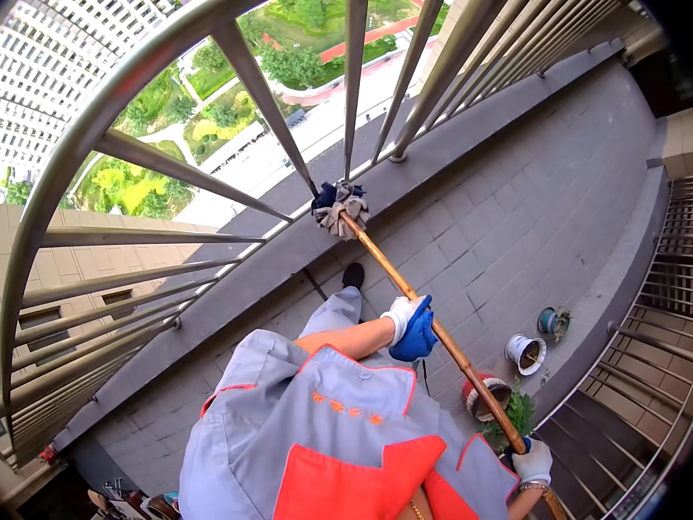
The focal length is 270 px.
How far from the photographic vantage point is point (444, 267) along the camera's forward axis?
1.310 metres

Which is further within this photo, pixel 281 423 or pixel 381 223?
pixel 381 223

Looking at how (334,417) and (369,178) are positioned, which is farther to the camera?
(369,178)

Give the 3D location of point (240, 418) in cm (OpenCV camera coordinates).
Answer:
(-8.3, 12.8, 17.4)

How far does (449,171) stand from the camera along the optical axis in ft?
4.092

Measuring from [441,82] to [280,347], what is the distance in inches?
23.45

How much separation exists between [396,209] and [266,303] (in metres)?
0.819

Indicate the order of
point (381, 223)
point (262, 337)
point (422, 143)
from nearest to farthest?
point (262, 337), point (422, 143), point (381, 223)

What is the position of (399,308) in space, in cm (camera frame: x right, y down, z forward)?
(10.6, 9.4, 51.5)

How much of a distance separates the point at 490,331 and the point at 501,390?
0.352 m

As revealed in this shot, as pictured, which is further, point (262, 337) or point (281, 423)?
point (262, 337)

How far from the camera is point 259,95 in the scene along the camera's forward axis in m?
0.214

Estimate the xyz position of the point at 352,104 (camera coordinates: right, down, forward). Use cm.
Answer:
(1.3, -24.7, 37.2)

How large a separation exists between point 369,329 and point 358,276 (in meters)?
0.834

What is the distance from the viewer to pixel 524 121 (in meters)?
1.178

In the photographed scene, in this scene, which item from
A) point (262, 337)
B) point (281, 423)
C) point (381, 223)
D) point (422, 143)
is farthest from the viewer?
point (381, 223)

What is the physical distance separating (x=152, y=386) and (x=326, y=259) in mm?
1490

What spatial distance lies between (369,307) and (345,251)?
302 mm

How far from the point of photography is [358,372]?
0.305 metres

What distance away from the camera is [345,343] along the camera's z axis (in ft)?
1.387

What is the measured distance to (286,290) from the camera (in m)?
1.312

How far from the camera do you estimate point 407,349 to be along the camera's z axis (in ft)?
1.676

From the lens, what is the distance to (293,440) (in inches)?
6.83
